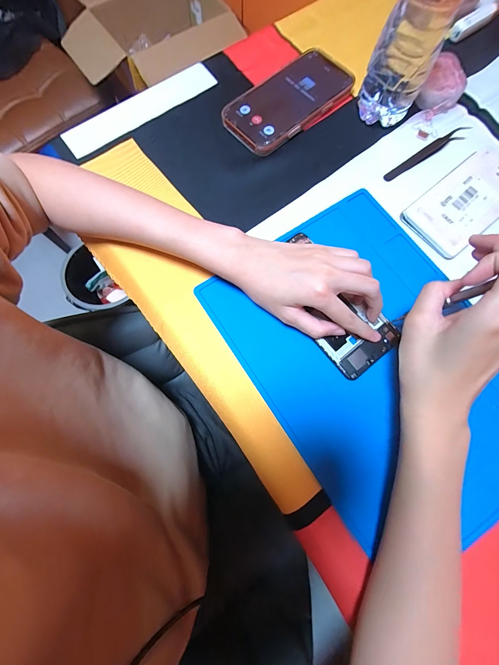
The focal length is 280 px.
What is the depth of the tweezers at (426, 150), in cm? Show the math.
Opposite edges: (383, 177), (469, 127)
Physical size parallel to the image plane: about 11.7 cm
Size in pixels = sqrt((469 - 383)^2 + (177 - 127)^2) = 99 px
Depth = focal length * physical size / size in pixels = 280 * 11.7 / 99 = 33.1 cm
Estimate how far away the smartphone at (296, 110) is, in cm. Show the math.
Opposite edges: (236, 138), (338, 63)
Physical size parallel to the image plane: about 15.6 cm
Size in pixels = sqrt((338 - 236)^2 + (138 - 63)^2) = 127 px
Depth = focal length * physical size / size in pixels = 280 * 15.6 / 127 = 34.4 cm
